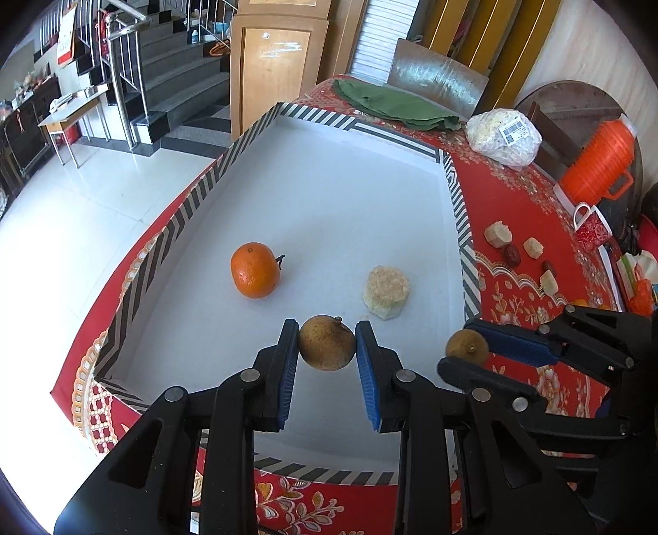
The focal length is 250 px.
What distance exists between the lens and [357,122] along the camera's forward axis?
0.885ft

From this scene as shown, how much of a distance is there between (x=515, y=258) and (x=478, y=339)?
193 mm

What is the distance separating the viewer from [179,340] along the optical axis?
0.465 feet

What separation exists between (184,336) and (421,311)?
0.575ft

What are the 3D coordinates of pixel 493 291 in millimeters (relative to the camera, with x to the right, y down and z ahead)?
(172, 23, 219)

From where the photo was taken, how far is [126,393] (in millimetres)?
106

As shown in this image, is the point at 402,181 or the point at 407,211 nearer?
the point at 407,211

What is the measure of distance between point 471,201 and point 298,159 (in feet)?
0.761

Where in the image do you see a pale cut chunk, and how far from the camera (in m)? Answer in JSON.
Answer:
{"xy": [386, 290], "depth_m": 0.168}

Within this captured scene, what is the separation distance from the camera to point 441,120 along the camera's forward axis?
363 millimetres

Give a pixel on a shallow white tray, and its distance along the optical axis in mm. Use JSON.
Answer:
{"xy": [460, 230], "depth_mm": 212}

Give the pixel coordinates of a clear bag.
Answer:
(503, 138)

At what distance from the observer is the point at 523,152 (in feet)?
1.118

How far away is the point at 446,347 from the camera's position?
11.6cm

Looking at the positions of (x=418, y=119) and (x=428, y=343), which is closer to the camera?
(x=428, y=343)

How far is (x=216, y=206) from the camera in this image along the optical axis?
0.198m

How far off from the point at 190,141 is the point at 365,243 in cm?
184.2

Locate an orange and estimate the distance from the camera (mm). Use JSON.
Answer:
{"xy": [256, 269], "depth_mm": 146}

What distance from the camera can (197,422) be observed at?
0.062m

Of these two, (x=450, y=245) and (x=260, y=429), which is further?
(x=450, y=245)

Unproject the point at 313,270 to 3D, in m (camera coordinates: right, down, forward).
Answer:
(-0.009, 0.001, 0.189)
